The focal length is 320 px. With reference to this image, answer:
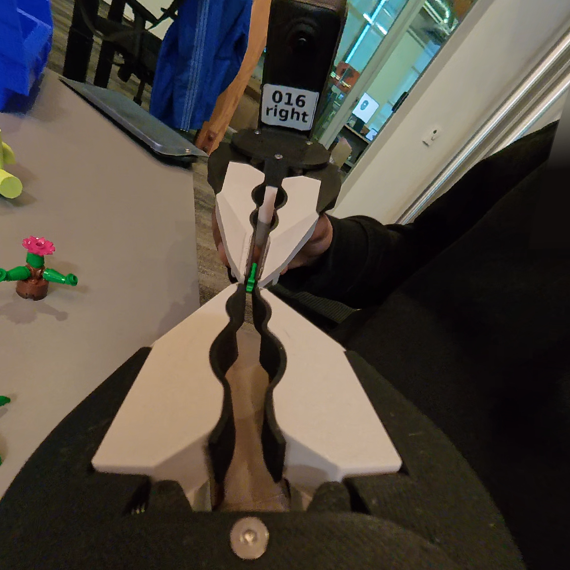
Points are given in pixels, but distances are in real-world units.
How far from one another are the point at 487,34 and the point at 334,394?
3.27 meters

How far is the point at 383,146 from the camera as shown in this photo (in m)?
2.88

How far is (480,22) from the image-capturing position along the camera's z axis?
250.0 centimetres

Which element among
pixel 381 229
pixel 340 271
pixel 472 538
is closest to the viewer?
pixel 472 538

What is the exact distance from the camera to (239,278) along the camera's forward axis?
15.8 centimetres

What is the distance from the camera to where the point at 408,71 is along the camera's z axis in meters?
4.49

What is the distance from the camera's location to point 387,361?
242mm

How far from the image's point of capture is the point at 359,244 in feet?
1.19

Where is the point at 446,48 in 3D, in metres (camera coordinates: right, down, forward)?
(1.136, -1.673, 2.657)

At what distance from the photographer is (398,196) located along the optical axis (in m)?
3.12

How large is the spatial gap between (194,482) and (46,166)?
0.34 meters

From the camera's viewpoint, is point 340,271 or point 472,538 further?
point 340,271

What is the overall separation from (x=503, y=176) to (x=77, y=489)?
1.198ft

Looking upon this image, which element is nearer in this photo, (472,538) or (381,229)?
(472,538)

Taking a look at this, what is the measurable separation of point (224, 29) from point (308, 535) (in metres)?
2.23

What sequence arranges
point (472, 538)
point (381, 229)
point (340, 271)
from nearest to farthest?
point (472, 538), point (340, 271), point (381, 229)

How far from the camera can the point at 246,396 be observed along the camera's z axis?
0.779 ft

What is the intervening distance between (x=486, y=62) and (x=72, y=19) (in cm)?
266.3

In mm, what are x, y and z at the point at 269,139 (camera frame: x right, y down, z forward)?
(-13, -105, 250)

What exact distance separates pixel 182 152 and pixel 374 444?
474 millimetres

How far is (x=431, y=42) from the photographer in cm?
441.1

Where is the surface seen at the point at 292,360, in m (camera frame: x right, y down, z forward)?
(0.002, 0.022, 0.090)
